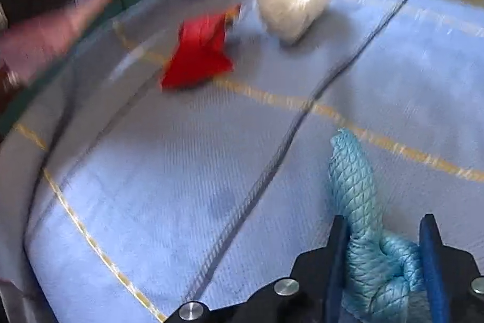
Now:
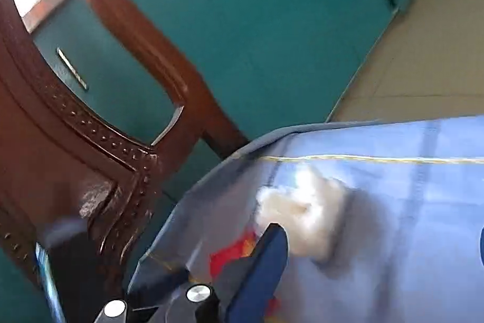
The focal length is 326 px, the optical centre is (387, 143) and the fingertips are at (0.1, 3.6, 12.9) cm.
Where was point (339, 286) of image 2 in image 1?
[296, 63]
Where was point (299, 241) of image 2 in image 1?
[284, 11]
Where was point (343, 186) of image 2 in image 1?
[328, 0]
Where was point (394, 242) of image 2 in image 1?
[356, 48]
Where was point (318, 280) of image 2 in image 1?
[278, 58]
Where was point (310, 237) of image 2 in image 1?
[294, 11]
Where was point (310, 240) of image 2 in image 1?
[293, 14]
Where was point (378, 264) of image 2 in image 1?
[337, 56]
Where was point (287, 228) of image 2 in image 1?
out of view
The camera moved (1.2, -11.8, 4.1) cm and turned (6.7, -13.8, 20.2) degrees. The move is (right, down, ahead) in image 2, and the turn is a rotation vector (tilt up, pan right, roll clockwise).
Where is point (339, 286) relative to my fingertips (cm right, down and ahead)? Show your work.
Match in image 1: (296, 63)
Lens distortion: too large to triangulate
Depth by eye: about 21.2 cm
Right of the camera: about -3.4 cm
Down from the camera: about 10.1 cm
From the fingertips = (right, down, depth) - fingertips = (-3.4, 10.1, 21.2) - (0.1, 3.6, 12.9) = (-3.5, 6.5, 8.3) cm
Between the fingers? no
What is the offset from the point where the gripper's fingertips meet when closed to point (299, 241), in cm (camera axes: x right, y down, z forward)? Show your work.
Match in image 1: (284, 11)
Lens distortion: too large to triangulate
Depth by eye: about 21.3 cm
Right of the camera: about -6.1 cm
Down from the camera: about 6.8 cm
From the fingertips = (right, down, depth) - fingertips = (-6.1, 6.8, 21.3) - (0.1, 3.6, 12.9) = (-6.2, 3.2, 8.4) cm
Between the fingers? no
